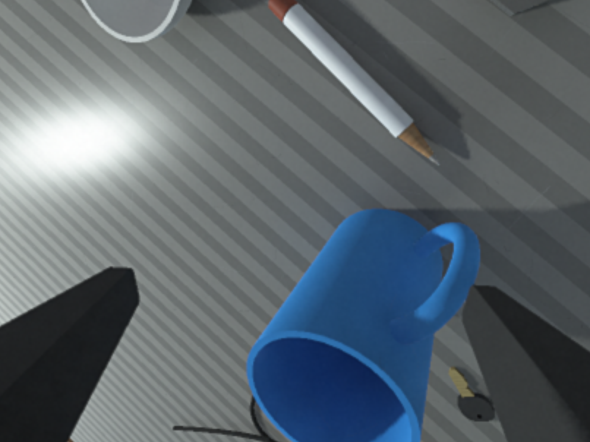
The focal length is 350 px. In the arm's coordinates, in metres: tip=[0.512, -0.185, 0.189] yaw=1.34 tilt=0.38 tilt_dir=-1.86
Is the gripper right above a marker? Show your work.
Marker: at (347, 70)
Where the gripper would land: (387, 163)
Gap right in the picture: about -0.025 m
Gap up in the picture: about 0.052 m
Picture right, in the arm's axes = (cos(yaw), sin(yaw)) = (cos(1.34), sin(1.34)) = (0.229, 0.973)
Picture up, in the arm's axes = (-sin(yaw), cos(yaw)) = (-0.973, 0.229)
Move = gap right * picture right + gap up * picture up = -0.025 * (0.229, 0.973) + 0.052 * (-0.973, 0.229) = (-0.056, -0.012) m
Goal = tip + move = (0.512, -0.185) + (-0.056, -0.012) = (0.456, -0.197) m
Distance to move = sqrt((-0.056)^2 + (-0.012)^2) = 0.057 m
Lined up (within 0.02 m)? 0.057 >= 0.02, so no
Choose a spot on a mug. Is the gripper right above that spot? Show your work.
Mug: at (365, 325)
Where the gripper would land: (387, 163)
Gap right in the picture: about 0.016 m, ignoring height (the point only appears left of the landing spot because of the viewpoint)
Gap up in the picture: about -0.031 m
Picture right, in the arm's axes = (cos(yaw), sin(yaw)) = (cos(1.34), sin(1.34)) = (0.229, 0.973)
Picture up, in the arm's axes = (-sin(yaw), cos(yaw)) = (-0.973, 0.229)
Move = gap right * picture right + gap up * picture up = 0.016 * (0.229, 0.973) + (-0.031) * (-0.973, 0.229) = (0.034, 0.008) m
Goal = tip + move = (0.512, -0.185) + (0.034, 0.008) = (0.546, -0.177) m
Distance to move = sqrt(0.034^2 + 0.008^2) = 0.035 m
Lined up (within 0.02 m)? 0.035 >= 0.02, so no
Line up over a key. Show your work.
Key: at (472, 400)
Where the gripper would land: (387, 163)
Gap right in the picture: about 0.078 m
Gap up in the picture: about -0.158 m
Picture right, in the arm's axes = (cos(yaw), sin(yaw)) = (cos(1.34), sin(1.34)) = (0.229, 0.973)
Picture up, in the arm's axes = (-sin(yaw), cos(yaw)) = (-0.973, 0.229)
Move = gap right * picture right + gap up * picture up = 0.078 * (0.229, 0.973) + (-0.158) * (-0.973, 0.229) = (0.172, 0.040) m
Goal = tip + move = (0.512, -0.185) + (0.172, 0.040) = (0.684, -0.145) m
Distance to move = sqrt(0.172^2 + 0.040^2) = 0.177 m
Lined up before the move (within 0.02 m)? 0.177 >= 0.02, so no
